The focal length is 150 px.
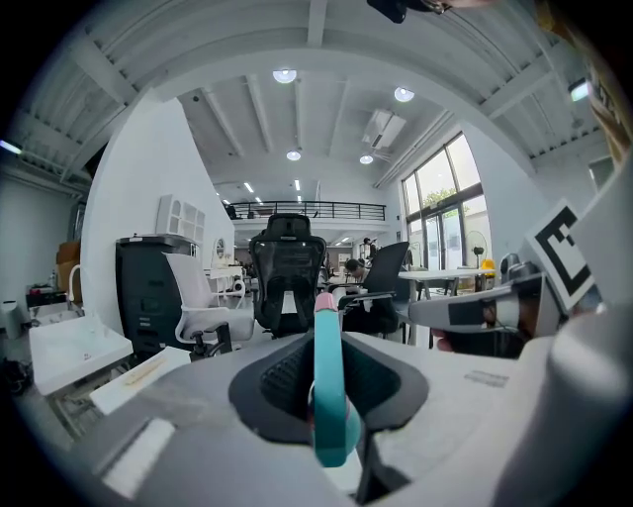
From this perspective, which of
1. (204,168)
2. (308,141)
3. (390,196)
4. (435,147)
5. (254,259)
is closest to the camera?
(254,259)

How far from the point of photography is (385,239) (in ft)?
19.055

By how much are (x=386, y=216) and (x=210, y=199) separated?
592.8 centimetres

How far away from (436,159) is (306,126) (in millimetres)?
4140

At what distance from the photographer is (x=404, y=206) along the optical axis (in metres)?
4.876

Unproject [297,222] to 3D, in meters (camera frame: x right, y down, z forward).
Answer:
(-0.144, -0.218, 0.937)

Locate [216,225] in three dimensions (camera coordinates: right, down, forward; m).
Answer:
(-2.556, -0.769, 3.224)

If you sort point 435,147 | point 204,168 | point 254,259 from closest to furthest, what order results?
point 254,259 < point 204,168 < point 435,147

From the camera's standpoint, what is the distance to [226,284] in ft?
9.729

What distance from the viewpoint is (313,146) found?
4649 millimetres

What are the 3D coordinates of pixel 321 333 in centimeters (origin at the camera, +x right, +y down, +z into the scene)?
(0.1, 4.8, 8.8)

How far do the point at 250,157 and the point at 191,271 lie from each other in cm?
601.4

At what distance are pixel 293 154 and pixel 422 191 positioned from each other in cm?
442.4

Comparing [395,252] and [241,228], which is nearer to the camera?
[395,252]

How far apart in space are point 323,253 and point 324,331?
927 millimetres

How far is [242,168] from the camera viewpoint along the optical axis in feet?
16.898

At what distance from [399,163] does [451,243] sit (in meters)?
2.998

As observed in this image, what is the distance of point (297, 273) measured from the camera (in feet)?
3.305

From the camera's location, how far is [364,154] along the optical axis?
4.366m

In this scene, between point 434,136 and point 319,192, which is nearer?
point 434,136

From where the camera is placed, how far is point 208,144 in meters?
3.977

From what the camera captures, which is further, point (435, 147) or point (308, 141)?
point (308, 141)

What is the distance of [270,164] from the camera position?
520.3 centimetres
